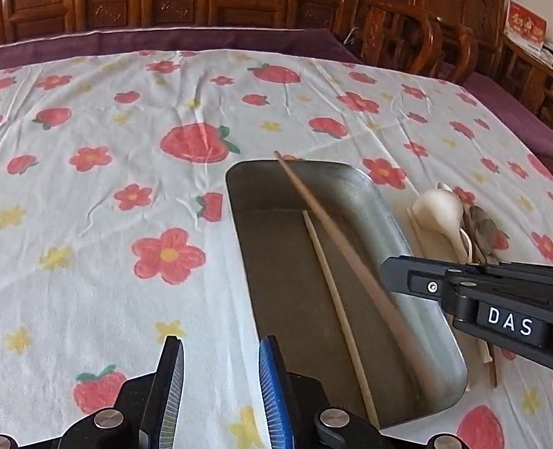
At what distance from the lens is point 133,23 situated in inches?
40.85

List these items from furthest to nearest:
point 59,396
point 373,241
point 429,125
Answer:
point 429,125, point 373,241, point 59,396

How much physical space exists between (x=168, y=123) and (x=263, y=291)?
9.63 inches

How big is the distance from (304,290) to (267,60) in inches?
18.53

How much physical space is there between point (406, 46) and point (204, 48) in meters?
0.530

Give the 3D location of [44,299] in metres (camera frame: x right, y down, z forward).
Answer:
(-0.162, 0.052, 0.224)

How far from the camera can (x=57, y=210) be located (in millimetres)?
286

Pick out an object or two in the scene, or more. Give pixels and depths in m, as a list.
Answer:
- pale chopstick (336, 297): 0.274 m
- strawberry-print cloth (9, 236): 0.255 m
- brown chopstick (338, 241): 0.313 m
- tray (436, 327): 0.219 m

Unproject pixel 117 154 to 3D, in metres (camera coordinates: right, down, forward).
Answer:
(-0.160, -0.075, 0.355)

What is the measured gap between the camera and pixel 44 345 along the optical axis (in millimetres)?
201

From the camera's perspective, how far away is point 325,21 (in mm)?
1193

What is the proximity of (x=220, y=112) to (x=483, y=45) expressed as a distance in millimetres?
1494

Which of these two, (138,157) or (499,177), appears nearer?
(138,157)

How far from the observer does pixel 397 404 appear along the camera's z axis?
0.223m

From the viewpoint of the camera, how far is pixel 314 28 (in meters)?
1.184

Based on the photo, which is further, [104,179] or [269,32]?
[269,32]

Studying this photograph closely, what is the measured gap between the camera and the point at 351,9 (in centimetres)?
111.5

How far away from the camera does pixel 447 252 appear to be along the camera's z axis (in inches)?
13.36
